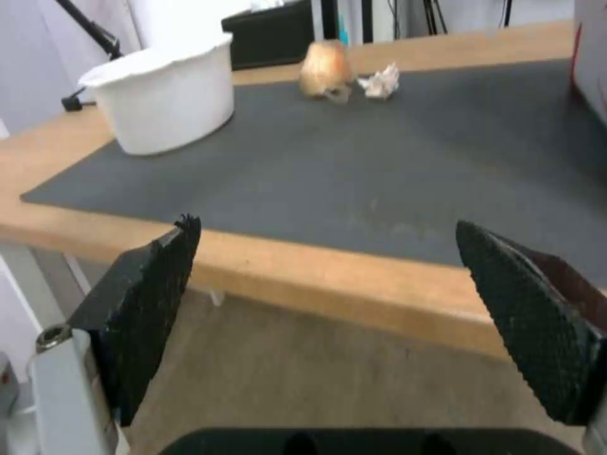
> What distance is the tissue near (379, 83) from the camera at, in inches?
17.4
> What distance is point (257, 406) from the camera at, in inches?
37.6
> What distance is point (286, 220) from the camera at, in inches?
11.3
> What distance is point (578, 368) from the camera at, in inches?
2.7
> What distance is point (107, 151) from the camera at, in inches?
19.2
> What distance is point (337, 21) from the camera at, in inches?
38.1
